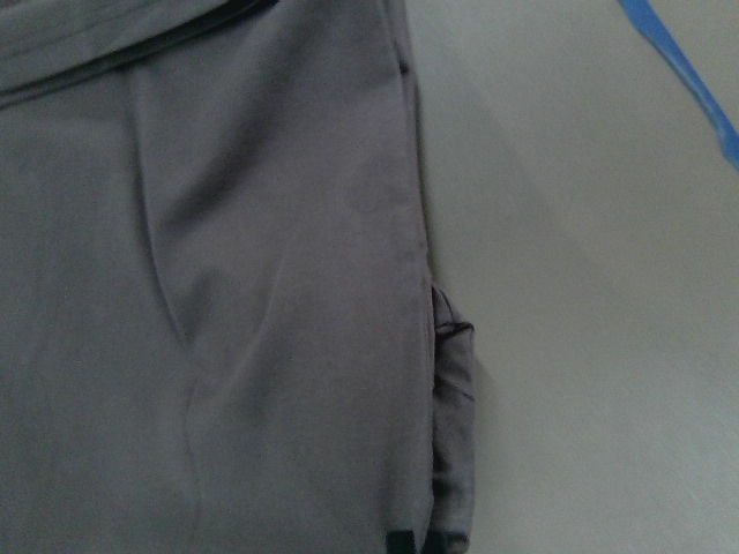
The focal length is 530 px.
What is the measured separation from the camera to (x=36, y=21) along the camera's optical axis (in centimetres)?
26.1

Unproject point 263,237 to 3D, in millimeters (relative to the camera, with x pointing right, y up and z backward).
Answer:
(-50, 18, -250)

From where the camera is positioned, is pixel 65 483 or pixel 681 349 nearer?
pixel 681 349

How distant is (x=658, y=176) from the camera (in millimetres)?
228

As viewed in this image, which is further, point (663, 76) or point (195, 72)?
point (195, 72)

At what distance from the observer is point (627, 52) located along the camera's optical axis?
0.227 meters

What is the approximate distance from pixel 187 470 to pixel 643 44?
27.7 cm

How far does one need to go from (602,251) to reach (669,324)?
4.3 cm

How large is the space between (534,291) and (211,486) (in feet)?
0.561

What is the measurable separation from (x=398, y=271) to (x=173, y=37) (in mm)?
157

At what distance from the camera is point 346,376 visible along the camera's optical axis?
232 millimetres

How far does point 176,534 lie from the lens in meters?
0.248

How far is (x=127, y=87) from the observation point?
262 mm

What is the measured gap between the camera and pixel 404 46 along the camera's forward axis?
0.788ft

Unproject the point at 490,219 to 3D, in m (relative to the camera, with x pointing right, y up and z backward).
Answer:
(0.053, 0.025, -0.239)

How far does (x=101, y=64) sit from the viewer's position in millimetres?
262

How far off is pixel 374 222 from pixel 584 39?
0.391 feet

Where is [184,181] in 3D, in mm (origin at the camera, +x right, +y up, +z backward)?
(-87, 44, -250)

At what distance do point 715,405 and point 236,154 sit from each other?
24.1 centimetres

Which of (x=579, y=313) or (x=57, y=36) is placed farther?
(x=57, y=36)

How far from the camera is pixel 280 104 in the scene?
0.249m
